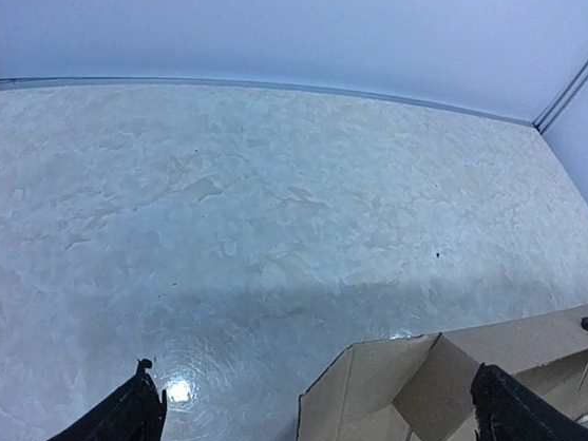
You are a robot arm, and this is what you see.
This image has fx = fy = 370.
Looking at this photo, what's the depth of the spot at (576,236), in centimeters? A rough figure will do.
approximately 55 cm
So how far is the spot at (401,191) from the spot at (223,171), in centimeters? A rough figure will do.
approximately 23 cm
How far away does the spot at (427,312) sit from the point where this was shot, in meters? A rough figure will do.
approximately 0.38 m
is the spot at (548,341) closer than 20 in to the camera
yes
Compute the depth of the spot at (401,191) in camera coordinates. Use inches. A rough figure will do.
approximately 19 in
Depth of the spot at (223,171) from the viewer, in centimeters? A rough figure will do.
approximately 42 cm
